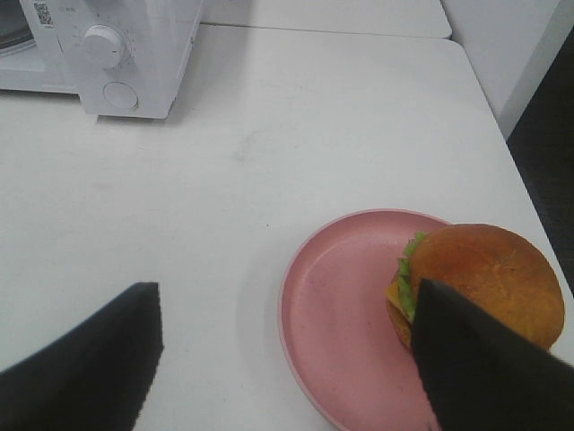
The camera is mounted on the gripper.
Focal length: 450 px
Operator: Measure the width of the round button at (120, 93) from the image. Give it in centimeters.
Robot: About 3.6 cm, judging by the image.
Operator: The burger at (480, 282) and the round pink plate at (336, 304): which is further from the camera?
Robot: The round pink plate is the farther one.
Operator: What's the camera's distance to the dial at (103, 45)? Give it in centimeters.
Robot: It's roughly 42.5 cm from the lens.
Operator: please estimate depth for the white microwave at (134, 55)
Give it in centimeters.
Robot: Somewhere near 45.1 cm.
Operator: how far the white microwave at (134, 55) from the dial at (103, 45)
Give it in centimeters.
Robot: Around 3.3 cm, point to point.
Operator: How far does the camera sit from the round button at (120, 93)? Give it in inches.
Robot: Close to 19.2 in.
